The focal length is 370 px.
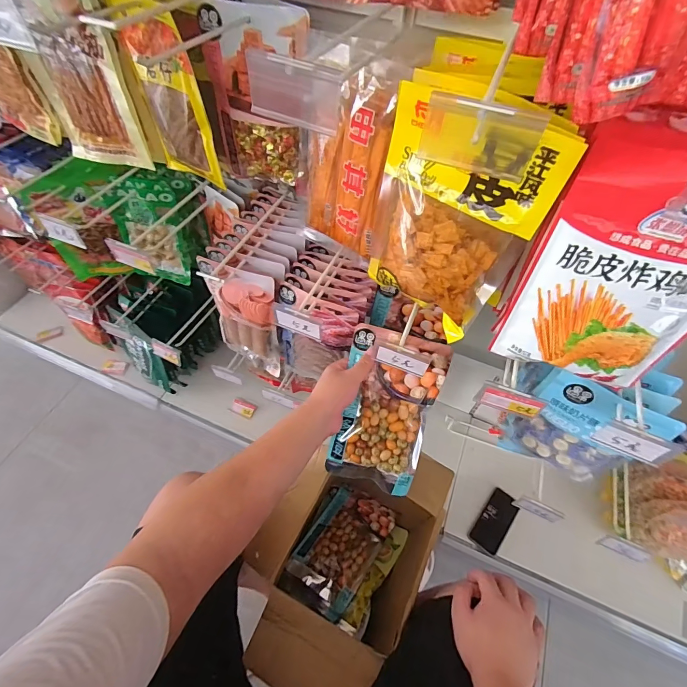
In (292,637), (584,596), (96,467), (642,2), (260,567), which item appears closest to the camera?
(642,2)

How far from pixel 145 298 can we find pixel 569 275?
969 millimetres

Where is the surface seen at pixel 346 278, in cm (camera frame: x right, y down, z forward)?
(0.6, -11.5, 65.7)

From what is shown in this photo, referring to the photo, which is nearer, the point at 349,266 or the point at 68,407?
the point at 349,266

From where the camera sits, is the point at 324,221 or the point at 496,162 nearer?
the point at 496,162

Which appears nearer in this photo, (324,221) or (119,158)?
(324,221)

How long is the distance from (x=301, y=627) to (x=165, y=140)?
80.8cm

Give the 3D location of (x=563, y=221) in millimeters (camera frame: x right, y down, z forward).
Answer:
(200, -111, 342)

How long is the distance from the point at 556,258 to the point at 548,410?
0.31m

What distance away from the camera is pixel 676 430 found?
1.666 feet

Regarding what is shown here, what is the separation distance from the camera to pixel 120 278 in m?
1.02

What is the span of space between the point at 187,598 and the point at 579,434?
0.57m

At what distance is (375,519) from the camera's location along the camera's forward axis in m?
0.85

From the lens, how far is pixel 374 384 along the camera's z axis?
0.58m

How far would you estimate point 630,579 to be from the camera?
941 millimetres

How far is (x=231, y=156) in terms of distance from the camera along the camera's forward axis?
639mm

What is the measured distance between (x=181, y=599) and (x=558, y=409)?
54.6 centimetres

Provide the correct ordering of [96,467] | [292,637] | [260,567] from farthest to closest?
[96,467] > [260,567] > [292,637]

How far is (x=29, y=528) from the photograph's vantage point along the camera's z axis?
997 millimetres

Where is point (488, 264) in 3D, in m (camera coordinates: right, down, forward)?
(0.154, -0.084, 0.397)

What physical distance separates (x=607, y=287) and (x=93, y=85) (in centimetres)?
77.9

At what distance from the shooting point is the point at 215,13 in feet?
1.60

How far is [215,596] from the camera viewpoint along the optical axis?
22.99 inches
